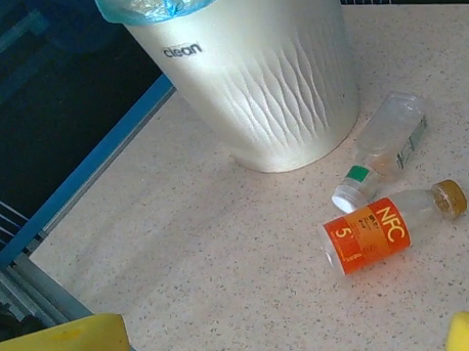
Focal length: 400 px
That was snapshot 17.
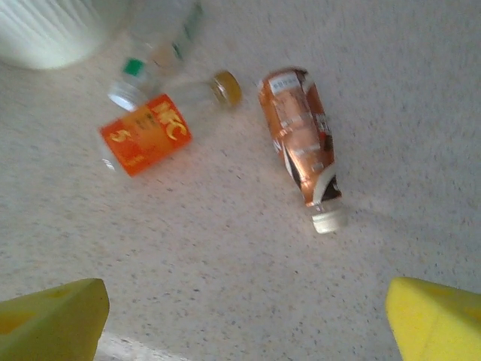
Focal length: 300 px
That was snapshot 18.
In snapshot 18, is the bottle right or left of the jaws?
left

